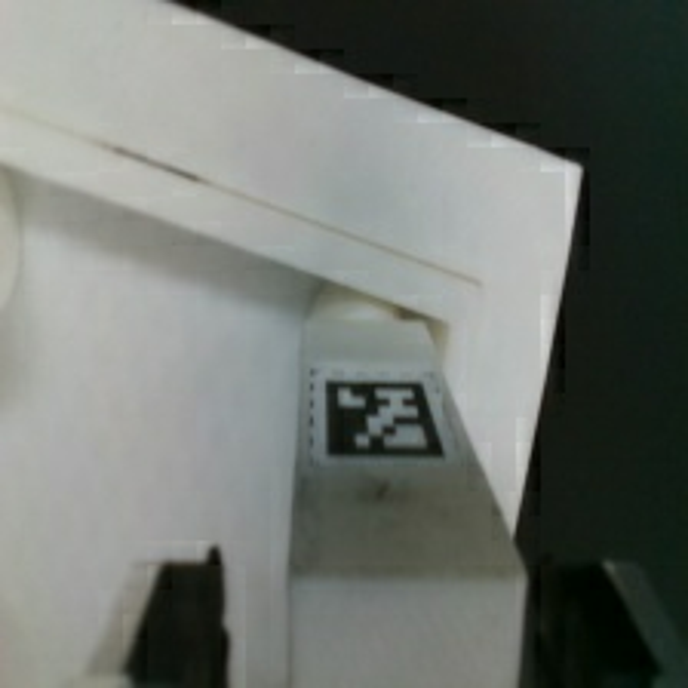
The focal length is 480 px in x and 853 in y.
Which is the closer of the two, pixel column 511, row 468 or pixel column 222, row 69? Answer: Pixel column 222, row 69
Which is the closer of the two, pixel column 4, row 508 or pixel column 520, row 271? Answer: Pixel column 520, row 271
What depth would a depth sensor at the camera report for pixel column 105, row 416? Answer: ~152mm
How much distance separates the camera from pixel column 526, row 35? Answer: ~143mm
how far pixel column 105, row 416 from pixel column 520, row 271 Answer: ~125mm
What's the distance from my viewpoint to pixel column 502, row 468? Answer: ~133mm
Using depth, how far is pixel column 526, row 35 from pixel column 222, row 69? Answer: ~88mm
